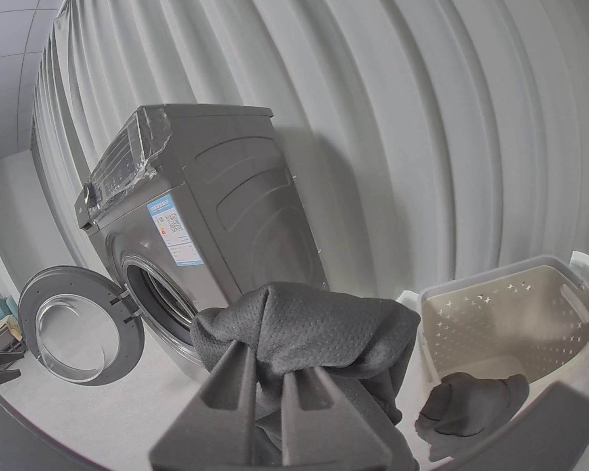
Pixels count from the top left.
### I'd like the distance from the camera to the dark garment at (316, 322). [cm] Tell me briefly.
The camera is separated from the dark garment at (316, 322) by 7.5cm.

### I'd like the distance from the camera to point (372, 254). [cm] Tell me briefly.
The camera is separated from point (372, 254) by 72.7cm.

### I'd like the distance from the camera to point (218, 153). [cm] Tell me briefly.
The camera is separated from point (218, 153) by 32.7cm.

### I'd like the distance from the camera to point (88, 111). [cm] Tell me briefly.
The camera is separated from point (88, 111) by 81.0cm.

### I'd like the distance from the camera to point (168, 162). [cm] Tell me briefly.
The camera is separated from point (168, 162) by 23.7cm.

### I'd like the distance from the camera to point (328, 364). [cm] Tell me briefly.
The camera is separated from point (328, 364) by 7.0cm.

